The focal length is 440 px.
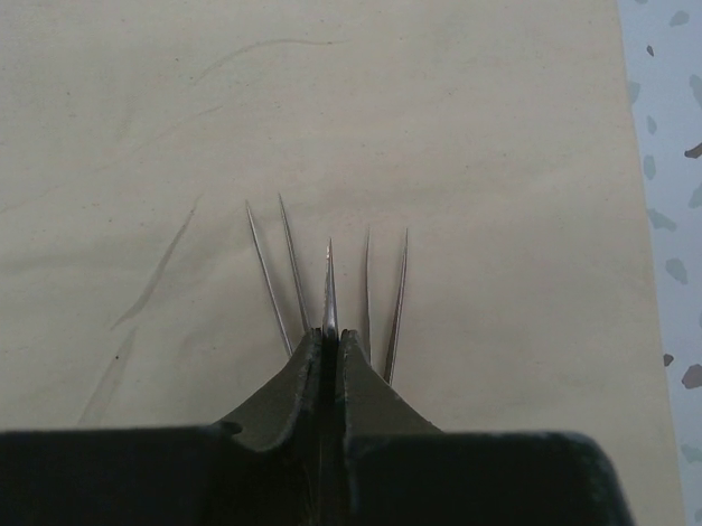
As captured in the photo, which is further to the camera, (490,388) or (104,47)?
(490,388)

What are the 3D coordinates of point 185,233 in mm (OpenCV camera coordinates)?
(-63, -11, 166)

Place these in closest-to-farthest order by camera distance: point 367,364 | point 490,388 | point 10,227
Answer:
1. point 367,364
2. point 10,227
3. point 490,388

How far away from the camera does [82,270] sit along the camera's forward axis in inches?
6.30

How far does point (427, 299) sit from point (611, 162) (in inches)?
4.30

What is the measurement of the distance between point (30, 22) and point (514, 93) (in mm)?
188

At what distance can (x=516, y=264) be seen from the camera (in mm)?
190

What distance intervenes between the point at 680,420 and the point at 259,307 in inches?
8.36

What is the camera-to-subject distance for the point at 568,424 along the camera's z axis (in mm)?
196

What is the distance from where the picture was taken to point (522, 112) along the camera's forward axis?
0.623 ft

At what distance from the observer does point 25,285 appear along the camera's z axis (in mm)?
157

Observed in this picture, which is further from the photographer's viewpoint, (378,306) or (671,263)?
(671,263)

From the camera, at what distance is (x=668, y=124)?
207mm

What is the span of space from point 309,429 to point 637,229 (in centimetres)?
19.5

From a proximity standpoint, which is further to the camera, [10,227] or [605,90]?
[605,90]

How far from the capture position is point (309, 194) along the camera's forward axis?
0.174 m

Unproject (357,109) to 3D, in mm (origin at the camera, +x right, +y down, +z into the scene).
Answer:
(3, -62, 177)

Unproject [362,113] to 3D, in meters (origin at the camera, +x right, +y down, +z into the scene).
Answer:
(0.005, -0.060, 0.177)

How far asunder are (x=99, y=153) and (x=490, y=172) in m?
0.155

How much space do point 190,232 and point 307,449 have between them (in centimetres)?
11.9

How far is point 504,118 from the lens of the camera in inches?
7.41

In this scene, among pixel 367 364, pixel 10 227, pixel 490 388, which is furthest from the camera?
pixel 490 388

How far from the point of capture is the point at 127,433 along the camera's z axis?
3.4 cm
